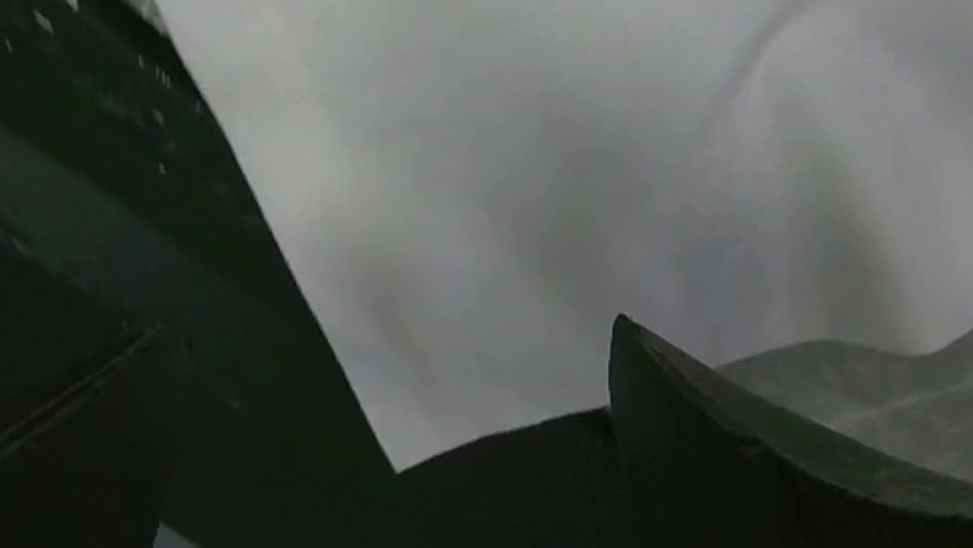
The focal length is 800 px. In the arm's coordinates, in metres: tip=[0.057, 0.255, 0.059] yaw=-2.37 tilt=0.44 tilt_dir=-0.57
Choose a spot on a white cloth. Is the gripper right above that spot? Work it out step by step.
White cloth: pixel (559, 45)
Spot straight below the gripper: (428, 227)
Error right in the image ≈ 0.029 m
Error up in the image ≈ 0.044 m
Image right, in the arm's axes = (cos(yaw), sin(yaw)) = (cos(-2.37), sin(-2.37)) = (-0.717, -0.697)
Image up, in the arm's axes = (-sin(yaw), cos(yaw)) = (0.697, -0.717)
Move = error right * image right + error up * image up = 0.029 * (-0.717, -0.697) + 0.044 * (0.697, -0.717) = (0.010, -0.052) m
Target = tip + move = (0.057, 0.255) + (0.010, -0.052) = (0.067, 0.203) m
Length of the move = sqrt(0.010^2 + (-0.052)^2) = 0.053 m
Lined up (within 0.02 m)? 0.053 >= 0.02, so no
